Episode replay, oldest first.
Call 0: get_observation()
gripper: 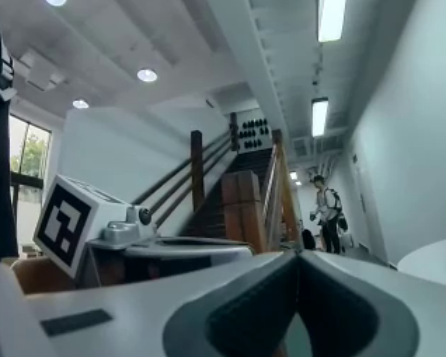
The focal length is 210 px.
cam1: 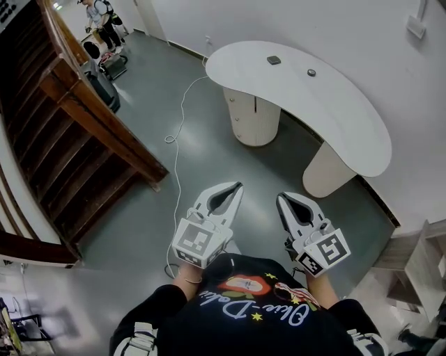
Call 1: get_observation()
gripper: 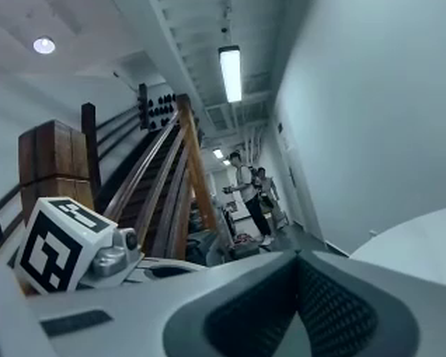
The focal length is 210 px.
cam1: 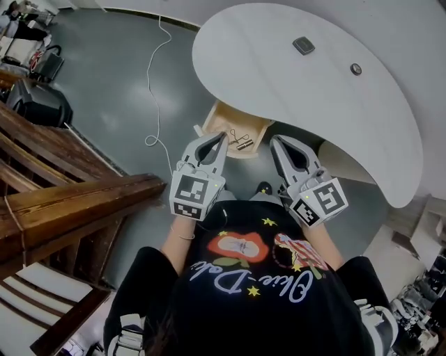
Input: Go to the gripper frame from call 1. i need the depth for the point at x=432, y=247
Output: approximately 0.3 m
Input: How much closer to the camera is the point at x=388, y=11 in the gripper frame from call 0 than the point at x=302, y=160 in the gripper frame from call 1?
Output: 1.5 m
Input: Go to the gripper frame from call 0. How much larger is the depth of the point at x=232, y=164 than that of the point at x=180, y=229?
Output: approximately 1.9 m
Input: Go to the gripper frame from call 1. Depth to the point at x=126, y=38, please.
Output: approximately 4.0 m
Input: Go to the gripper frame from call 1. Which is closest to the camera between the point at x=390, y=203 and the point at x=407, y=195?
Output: the point at x=407, y=195
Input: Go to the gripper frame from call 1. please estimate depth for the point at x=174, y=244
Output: approximately 1.6 m
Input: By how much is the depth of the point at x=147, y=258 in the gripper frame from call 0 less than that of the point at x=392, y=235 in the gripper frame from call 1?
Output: 0.3 m
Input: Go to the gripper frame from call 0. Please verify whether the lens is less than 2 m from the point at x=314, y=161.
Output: no
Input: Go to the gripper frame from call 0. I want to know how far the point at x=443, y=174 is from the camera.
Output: approximately 0.9 m
